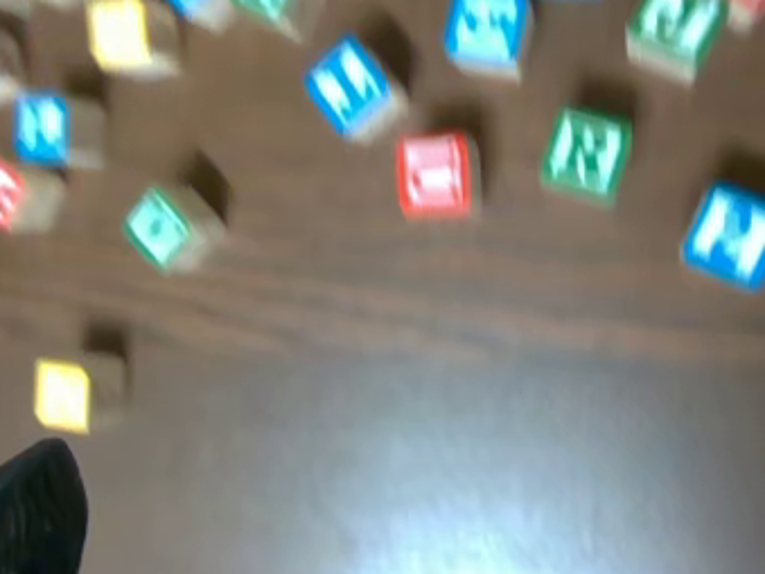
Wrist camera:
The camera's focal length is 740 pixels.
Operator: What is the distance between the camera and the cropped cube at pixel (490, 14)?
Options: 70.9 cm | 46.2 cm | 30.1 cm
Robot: 30.1 cm
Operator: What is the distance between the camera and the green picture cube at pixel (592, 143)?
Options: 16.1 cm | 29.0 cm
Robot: 29.0 cm
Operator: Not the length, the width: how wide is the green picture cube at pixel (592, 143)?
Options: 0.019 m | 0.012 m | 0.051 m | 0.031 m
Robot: 0.031 m
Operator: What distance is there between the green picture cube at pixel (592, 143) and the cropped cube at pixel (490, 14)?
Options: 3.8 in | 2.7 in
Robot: 2.7 in
